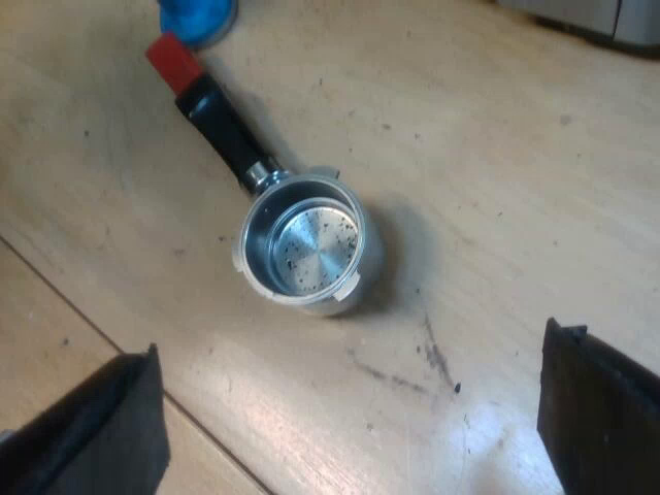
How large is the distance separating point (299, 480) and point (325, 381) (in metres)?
0.04

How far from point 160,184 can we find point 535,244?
0.704 ft

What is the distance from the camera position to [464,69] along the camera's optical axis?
310mm

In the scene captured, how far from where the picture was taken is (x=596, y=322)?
247 millimetres

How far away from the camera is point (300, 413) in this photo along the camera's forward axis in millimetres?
284

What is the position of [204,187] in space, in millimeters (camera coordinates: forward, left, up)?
(352, 75, 40)

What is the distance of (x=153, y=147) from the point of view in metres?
0.38

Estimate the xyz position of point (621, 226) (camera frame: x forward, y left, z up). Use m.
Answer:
(0.256, -0.114, 0.013)

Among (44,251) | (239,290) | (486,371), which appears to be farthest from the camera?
(44,251)

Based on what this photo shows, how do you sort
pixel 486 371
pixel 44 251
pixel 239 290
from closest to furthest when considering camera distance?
pixel 486 371, pixel 239 290, pixel 44 251

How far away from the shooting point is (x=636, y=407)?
0.08 m

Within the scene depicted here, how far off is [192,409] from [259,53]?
20.5 centimetres

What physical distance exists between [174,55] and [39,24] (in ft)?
0.58

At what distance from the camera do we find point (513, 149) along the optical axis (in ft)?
0.94

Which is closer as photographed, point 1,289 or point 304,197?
point 304,197

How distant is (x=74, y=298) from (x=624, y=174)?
29.2cm

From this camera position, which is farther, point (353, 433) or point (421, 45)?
point (421, 45)

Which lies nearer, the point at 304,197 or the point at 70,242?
the point at 304,197

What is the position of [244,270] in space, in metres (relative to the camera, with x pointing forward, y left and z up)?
(0.274, 0.041, -0.005)

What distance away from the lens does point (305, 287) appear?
283mm

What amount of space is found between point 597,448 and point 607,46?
244mm

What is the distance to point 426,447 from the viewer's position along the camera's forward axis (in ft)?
0.84

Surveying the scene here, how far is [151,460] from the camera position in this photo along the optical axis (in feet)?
0.32
